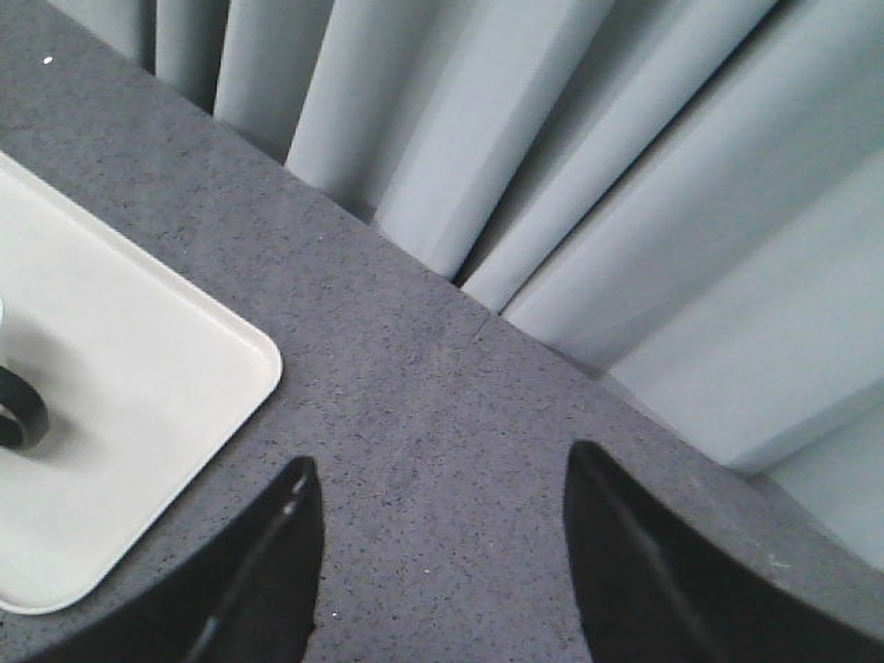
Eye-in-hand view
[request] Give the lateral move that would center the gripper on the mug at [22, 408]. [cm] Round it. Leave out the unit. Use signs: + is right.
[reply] -22
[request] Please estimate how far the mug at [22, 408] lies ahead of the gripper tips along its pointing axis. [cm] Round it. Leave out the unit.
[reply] 21
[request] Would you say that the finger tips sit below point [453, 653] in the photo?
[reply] no
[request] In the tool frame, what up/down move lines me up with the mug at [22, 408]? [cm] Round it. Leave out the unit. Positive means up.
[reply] -10
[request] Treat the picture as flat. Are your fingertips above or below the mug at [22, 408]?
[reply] below
